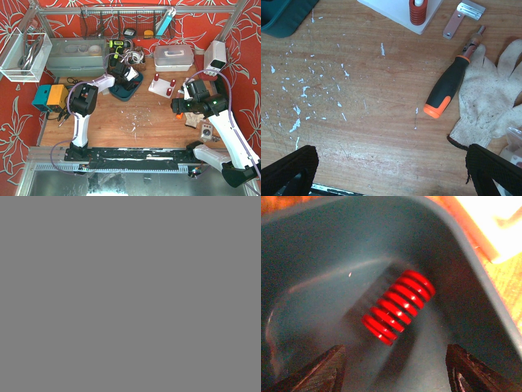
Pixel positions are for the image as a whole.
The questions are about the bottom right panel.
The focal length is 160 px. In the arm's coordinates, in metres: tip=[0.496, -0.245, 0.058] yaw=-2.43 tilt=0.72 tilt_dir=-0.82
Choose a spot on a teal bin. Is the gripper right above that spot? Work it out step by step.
Teal bin: at (473, 274)
Where the gripper would land: (397, 349)
Error right in the image: about 0.039 m
Error up in the image: about 0.038 m
Image right, in the arm's axes = (cos(yaw), sin(yaw)) = (cos(-2.43), sin(-2.43)) = (-0.757, -0.653)
Image up, in the arm's axes = (-sin(yaw), cos(yaw)) = (0.653, -0.757)
Move = error right * image right + error up * image up = 0.039 * (-0.757, -0.653) + 0.038 * (0.653, -0.757) = (-0.005, -0.054) m
Goal = tip + move = (0.496, -0.245) + (-0.005, -0.054) = (0.491, -0.299) m
Distance to move = sqrt((-0.005)^2 + (-0.054)^2) = 0.054 m
Lined up (within 0.02 m)? 0.054 >= 0.02, so no
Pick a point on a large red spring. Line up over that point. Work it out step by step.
Large red spring: at (399, 306)
Where the gripper would land: (397, 349)
Error right in the image: about 0.002 m
Error up in the image: about 0.030 m
Image right, in the arm's axes = (cos(yaw), sin(yaw)) = (cos(-2.43), sin(-2.43)) = (-0.757, -0.653)
Image up, in the arm's axes = (-sin(yaw), cos(yaw)) = (0.653, -0.757)
Move = error right * image right + error up * image up = 0.002 * (-0.757, -0.653) + 0.030 * (0.653, -0.757) = (0.018, -0.024) m
Goal = tip + move = (0.496, -0.245) + (0.018, -0.024) = (0.514, -0.269) m
Distance to move = sqrt(0.018^2 + (-0.024)^2) = 0.030 m
Lined up before the move (within 0.02 m)? 0.030 >= 0.02, so no
